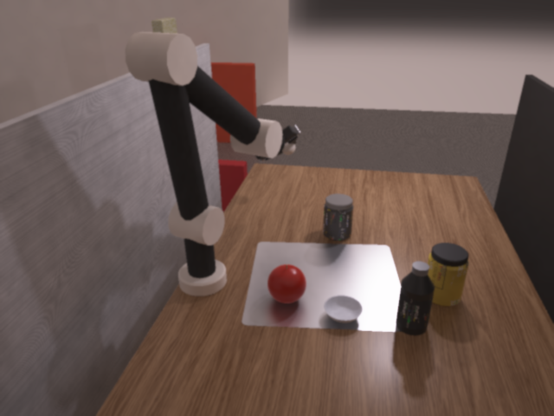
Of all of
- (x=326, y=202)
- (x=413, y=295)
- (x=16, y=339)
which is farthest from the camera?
(x=326, y=202)

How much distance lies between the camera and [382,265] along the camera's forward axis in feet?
3.525

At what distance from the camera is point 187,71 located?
0.755m

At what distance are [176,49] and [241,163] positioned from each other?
1.917 metres

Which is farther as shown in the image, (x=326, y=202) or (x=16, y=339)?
(x=326, y=202)

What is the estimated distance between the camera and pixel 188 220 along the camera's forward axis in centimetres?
91.1

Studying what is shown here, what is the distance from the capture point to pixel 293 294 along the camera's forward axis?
0.915 m

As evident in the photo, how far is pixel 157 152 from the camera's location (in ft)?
3.908

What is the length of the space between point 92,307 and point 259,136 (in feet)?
1.661

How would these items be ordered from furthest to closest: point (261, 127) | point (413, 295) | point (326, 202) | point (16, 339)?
point (326, 202)
point (261, 127)
point (413, 295)
point (16, 339)

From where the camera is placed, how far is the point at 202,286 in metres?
0.962

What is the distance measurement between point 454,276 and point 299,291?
31.2cm

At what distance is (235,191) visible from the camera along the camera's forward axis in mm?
2693

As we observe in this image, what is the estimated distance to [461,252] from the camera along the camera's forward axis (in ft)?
2.993

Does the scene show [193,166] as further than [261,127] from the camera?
No

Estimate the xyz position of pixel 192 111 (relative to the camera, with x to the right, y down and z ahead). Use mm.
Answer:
(-269, -307, 1418)

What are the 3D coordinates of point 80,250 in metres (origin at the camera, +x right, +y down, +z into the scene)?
(-0.392, 0.085, 0.886)

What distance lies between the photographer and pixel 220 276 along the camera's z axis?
0.985m

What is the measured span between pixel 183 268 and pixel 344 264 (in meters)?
0.384

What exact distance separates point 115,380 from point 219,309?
353 mm

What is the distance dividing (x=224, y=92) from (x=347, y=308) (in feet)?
1.650

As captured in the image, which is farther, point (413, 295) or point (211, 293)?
point (211, 293)

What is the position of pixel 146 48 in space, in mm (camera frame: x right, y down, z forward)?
(-211, -259, 721)
